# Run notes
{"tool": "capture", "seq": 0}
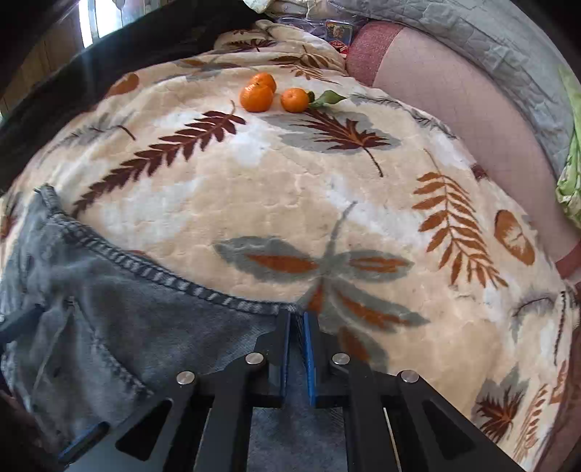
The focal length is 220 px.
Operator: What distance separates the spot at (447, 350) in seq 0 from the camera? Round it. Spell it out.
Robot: fourteen centimetres
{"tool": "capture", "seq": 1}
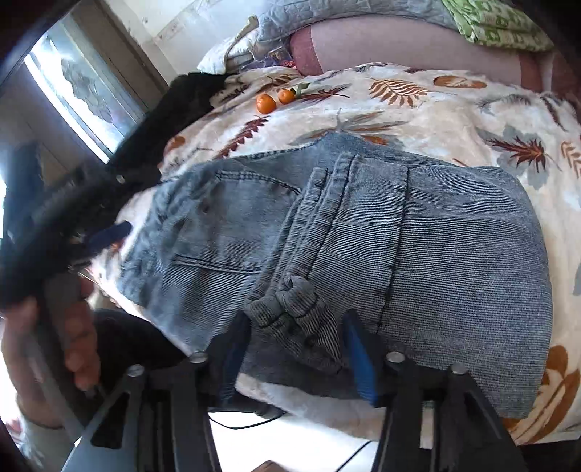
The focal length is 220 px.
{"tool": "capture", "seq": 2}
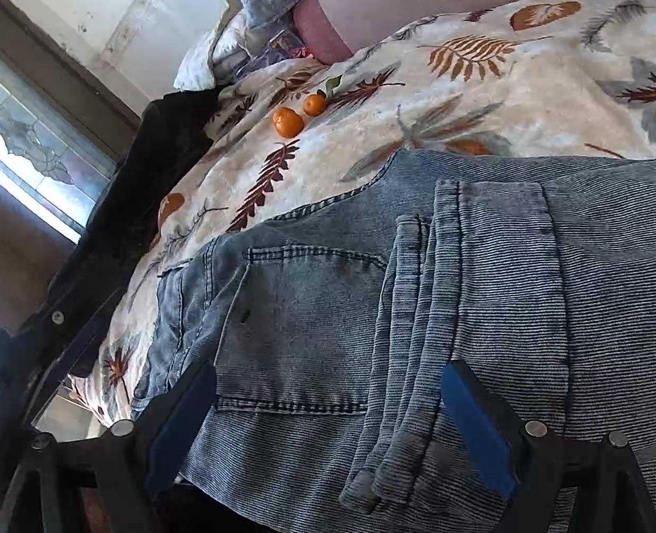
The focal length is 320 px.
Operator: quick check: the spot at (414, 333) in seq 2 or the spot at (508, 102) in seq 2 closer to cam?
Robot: the spot at (414, 333) in seq 2
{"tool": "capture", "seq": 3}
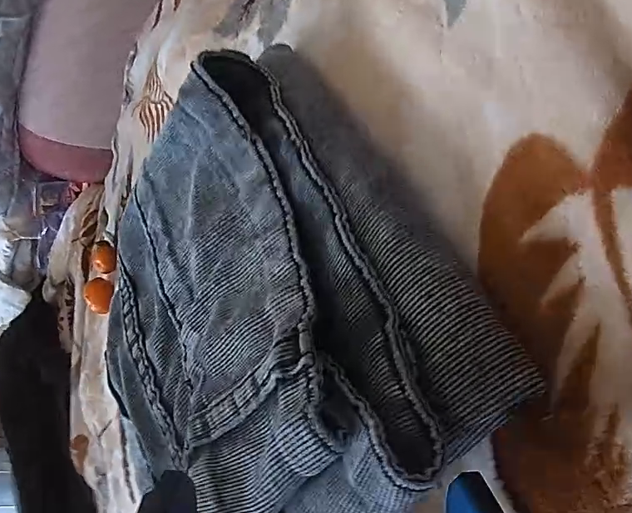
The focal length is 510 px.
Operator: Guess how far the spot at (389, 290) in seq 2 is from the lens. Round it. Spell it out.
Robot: seventeen centimetres
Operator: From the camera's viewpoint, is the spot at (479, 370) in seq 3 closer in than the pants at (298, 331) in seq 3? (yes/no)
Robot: yes
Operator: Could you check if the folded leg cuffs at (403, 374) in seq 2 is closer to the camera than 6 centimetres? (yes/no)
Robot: no
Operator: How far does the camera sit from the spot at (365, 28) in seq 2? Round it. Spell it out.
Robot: fifty-one centimetres
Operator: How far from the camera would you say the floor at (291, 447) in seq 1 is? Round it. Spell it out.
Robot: forty-eight centimetres
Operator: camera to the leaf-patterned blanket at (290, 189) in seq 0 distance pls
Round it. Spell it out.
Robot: eighteen centimetres
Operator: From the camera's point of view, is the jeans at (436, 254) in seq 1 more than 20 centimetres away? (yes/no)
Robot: no
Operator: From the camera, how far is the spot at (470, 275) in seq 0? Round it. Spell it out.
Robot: sixteen centimetres
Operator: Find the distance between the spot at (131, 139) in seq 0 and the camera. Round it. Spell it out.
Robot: seventeen centimetres
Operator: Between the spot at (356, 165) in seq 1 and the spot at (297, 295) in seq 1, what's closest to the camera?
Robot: the spot at (297, 295) in seq 1
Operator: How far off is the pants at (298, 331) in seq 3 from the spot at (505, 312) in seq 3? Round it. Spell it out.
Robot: five centimetres
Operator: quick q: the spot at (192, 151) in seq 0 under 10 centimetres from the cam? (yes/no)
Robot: no
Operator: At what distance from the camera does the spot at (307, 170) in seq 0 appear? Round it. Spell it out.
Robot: nineteen centimetres
